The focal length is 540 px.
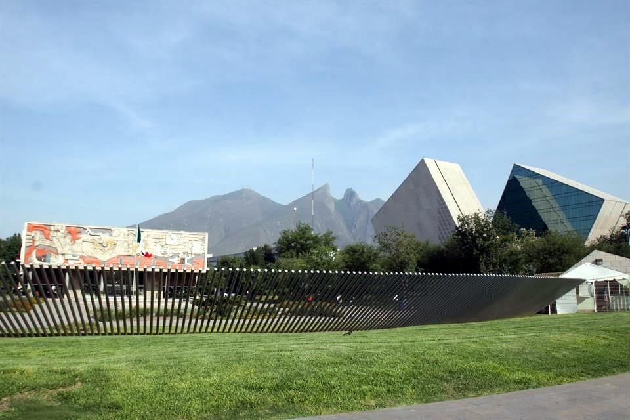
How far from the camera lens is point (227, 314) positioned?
13352 mm

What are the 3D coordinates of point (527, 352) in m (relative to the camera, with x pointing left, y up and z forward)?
(-3.31, -2.22, 8.38)

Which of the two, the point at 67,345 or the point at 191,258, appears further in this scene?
the point at 191,258

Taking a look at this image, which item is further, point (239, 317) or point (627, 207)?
point (627, 207)

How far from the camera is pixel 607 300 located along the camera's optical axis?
24.5 metres

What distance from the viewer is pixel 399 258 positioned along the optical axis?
43906 millimetres

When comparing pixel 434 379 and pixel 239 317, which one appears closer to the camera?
pixel 434 379

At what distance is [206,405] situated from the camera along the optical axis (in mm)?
5453

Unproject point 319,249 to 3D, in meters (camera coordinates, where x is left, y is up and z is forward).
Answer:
(-0.45, -4.09, 56.34)

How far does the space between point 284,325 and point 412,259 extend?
31.4 meters

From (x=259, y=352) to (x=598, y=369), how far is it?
502 centimetres

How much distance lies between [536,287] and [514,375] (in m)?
14.8

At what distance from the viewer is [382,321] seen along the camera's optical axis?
51.6 feet

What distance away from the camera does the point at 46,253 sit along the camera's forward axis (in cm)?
4391

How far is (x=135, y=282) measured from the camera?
40.8ft

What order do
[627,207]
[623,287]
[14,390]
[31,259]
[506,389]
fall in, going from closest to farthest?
[14,390] < [506,389] < [623,287] < [31,259] < [627,207]

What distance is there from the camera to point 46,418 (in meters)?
5.01

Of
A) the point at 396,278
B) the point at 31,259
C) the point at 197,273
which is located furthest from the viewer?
the point at 31,259

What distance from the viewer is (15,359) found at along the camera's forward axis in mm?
7746

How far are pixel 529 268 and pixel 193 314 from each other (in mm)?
38505

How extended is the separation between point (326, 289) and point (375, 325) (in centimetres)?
248

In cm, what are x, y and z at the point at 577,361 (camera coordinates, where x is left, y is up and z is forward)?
(-401, -232, 820)

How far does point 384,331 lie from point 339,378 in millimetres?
7991
